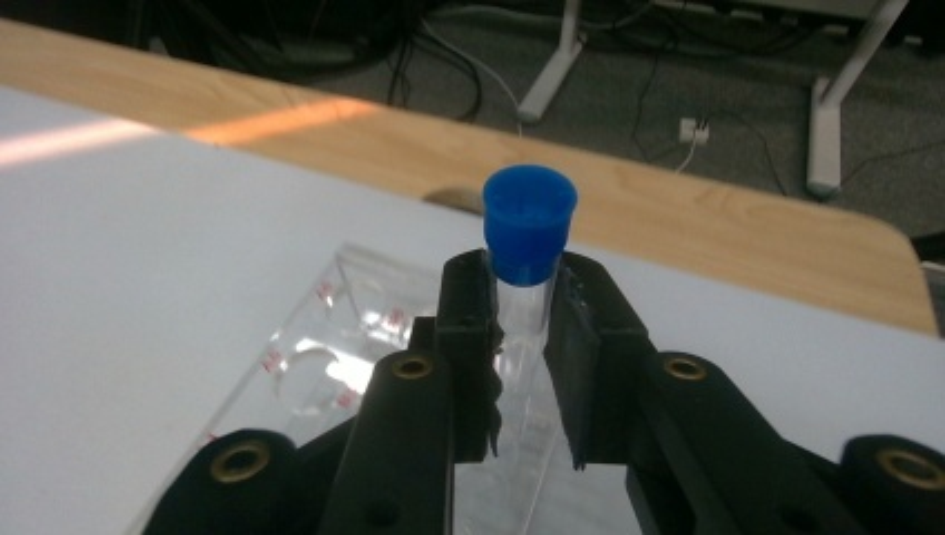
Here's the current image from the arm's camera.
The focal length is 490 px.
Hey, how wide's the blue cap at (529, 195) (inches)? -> Roughly 0.5 in.
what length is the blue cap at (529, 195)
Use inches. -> It's about 0.7 in long.
